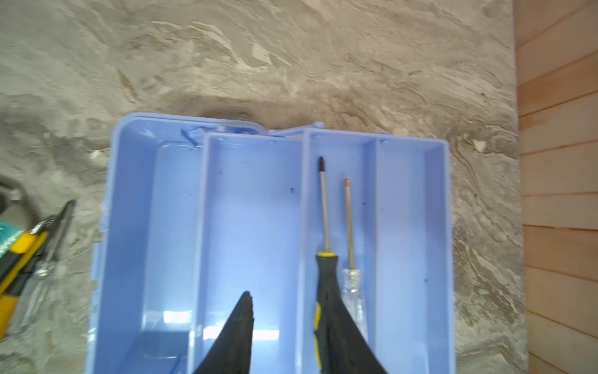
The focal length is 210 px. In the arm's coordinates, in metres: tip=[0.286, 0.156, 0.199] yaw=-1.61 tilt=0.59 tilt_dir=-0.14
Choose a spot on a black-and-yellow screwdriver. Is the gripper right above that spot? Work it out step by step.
Black-and-yellow screwdriver: at (327, 259)
Going straight down, the gripper lands at: (274, 253)
Error right in the picture ≈ 0.040 m
Error up in the picture ≈ 0.004 m
Picture right, in the arm's axes = (cos(yaw), sin(yaw)) = (cos(-1.61), sin(-1.61)) = (-0.039, -0.999)
Picture up, in the arm's axes = (-sin(yaw), cos(yaw)) = (0.999, -0.039)
Move = error right * picture right + error up * picture up = 0.040 * (-0.039, -0.999) + 0.004 * (0.999, -0.039) = (0.002, -0.040) m
Goal = tip + move = (0.286, 0.156) + (0.002, -0.040) = (0.288, 0.116) m
Distance to move = sqrt(0.002^2 + (-0.040)^2) = 0.040 m
Lined up (within 0.02 m)? 0.040 >= 0.02, so no
